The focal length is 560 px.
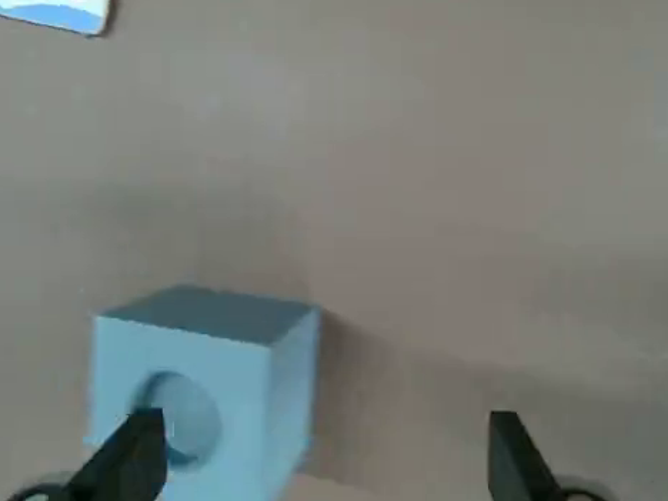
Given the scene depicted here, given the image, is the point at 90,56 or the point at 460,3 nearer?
the point at 460,3

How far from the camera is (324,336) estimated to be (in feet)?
1.073

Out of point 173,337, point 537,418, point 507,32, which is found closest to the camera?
point 173,337

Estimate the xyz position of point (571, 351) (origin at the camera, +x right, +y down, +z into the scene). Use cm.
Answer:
(13.0, 5.5, 29.7)

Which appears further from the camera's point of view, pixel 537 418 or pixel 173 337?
pixel 537 418

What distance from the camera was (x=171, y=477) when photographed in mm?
270

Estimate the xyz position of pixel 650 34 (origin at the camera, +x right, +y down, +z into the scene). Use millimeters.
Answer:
(159, -109, 268)

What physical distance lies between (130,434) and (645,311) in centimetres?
26.4

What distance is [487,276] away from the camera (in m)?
0.302

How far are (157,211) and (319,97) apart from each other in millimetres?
120

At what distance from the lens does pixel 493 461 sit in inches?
5.26

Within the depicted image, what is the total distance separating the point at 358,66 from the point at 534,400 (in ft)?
0.687

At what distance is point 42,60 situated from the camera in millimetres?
343

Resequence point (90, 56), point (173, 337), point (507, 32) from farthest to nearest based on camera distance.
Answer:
1. point (90, 56)
2. point (507, 32)
3. point (173, 337)

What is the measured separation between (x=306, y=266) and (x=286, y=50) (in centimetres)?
12.3

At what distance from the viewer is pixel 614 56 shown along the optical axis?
27.3 centimetres

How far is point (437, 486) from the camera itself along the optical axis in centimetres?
32.4

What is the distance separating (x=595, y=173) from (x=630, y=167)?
1.7cm

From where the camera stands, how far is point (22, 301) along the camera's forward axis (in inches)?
14.54

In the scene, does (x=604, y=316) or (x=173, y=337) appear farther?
(x=604, y=316)

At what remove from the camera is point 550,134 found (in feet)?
0.934

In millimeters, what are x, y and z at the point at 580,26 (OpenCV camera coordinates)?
(126, -115, 275)

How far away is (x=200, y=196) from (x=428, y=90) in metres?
0.146
